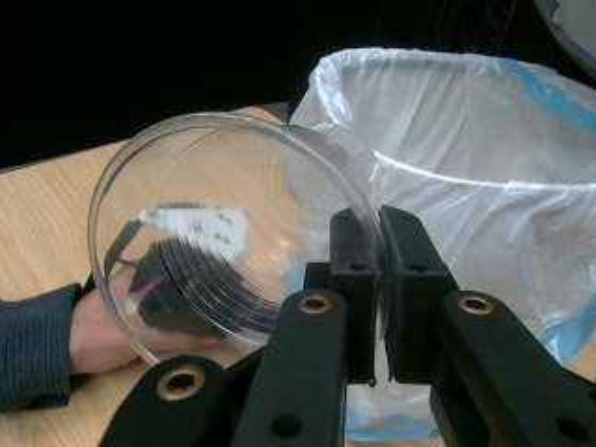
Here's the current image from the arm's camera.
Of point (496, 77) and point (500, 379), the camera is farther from point (496, 77).
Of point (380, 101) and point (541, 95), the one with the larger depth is point (380, 101).
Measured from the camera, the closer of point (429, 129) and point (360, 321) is point (360, 321).
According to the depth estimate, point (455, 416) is 7 centimeters from the camera.
